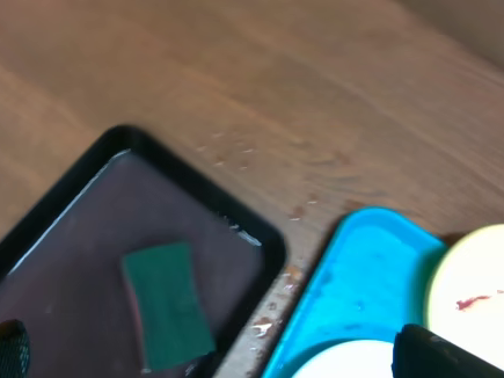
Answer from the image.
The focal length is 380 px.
### Sliding the green sponge straight sideways out of the frame, which way is the shorter trip, right or left?
left

### To push the green sponge aside, should the gripper travel along the left or right part of the frame?
left

